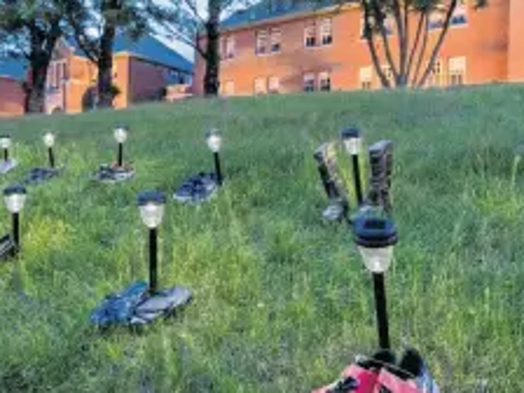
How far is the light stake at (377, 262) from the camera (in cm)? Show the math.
Opposite edges: (359, 211), (390, 349)
Actual span ≈ 40.1 cm
Span in the image = sqrt((390 - 359)^2 + (349 - 211)^2) = 141 px
Focal length ≈ 470 px
Depth = focal length * actual span / span in the image = 470 * 40.1 / 141 = 133.7 cm
